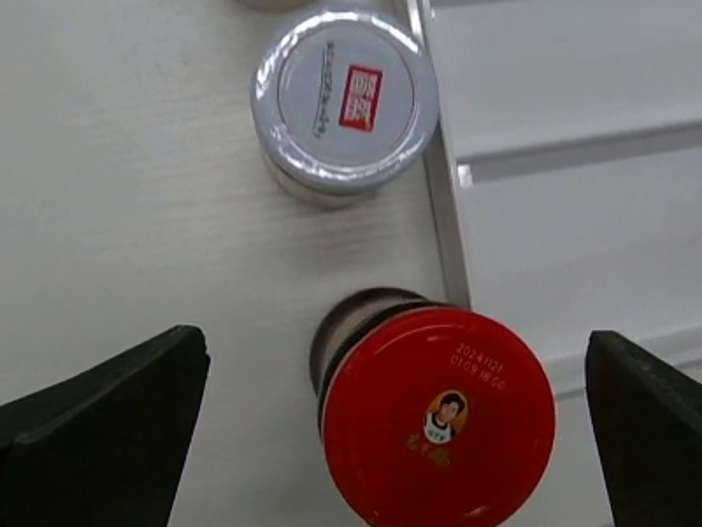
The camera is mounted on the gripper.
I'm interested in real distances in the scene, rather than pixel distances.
How distant is point (351, 13) from point (408, 181)? Tell me briefly.
Answer:
Around 109 mm.
Point (408, 181) vs point (351, 13), which is nearer the lens? Tell me briefly.
Answer:
Closer: point (351, 13)
Less than 200 mm between the lens and point (550, 297)?
Answer:
no
What is the distance between point (274, 362) and point (701, 310), measured point to point? Tell me briefly.
Answer:
I get 213 mm.
How far is point (501, 227) from where the picture was taken? Tell me briefly.
Answer:
Its depth is about 321 mm.
Looking at this photo, what's the depth of point (274, 362)? Tell me briefly.
Answer:
The depth is 318 mm.
how far between point (550, 297) and point (46, 332)
Tell me briefly.
Answer:
228 mm or so.
